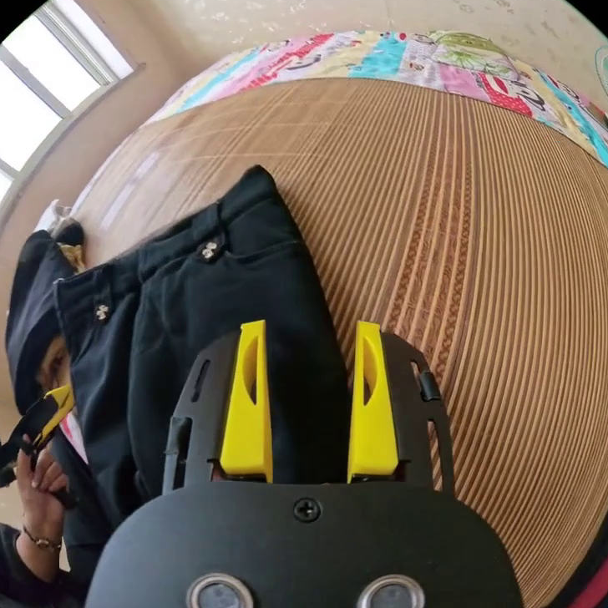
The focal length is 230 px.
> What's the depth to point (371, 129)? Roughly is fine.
approx. 28 cm
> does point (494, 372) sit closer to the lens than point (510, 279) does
yes
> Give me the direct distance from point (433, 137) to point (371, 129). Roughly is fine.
approx. 9 cm
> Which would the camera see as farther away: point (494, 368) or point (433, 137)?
point (433, 137)
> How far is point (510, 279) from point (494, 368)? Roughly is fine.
approx. 9 cm
